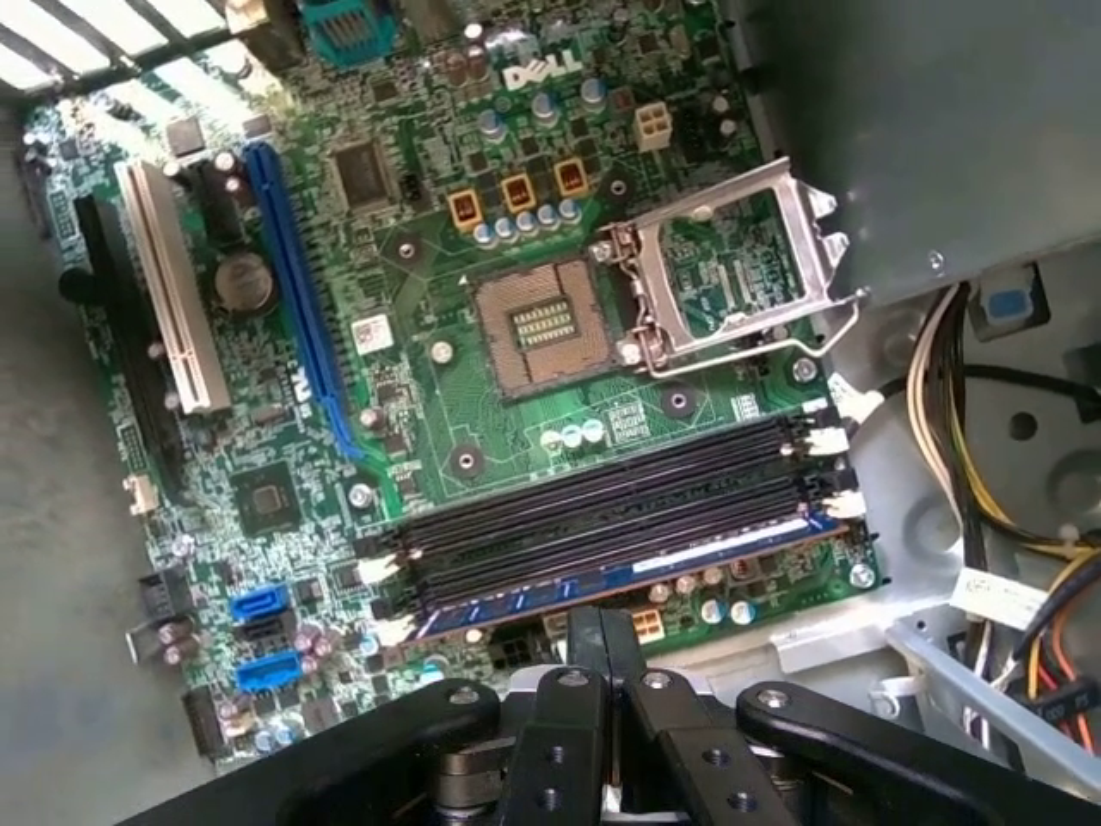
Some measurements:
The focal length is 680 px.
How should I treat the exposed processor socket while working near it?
Keep fingers and tools off its contacts, because the tiny pins bend easily.

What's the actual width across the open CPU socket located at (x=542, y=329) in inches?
1.6 inches

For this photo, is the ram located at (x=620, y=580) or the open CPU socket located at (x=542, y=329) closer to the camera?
the ram

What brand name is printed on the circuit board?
The board is marked with the word DELL in white letters.

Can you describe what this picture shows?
A black gripper reaches over a green computer motherboard inside a metal case, with an empty processor socket, a memory stick, expansion slots and bundles of cables in view.

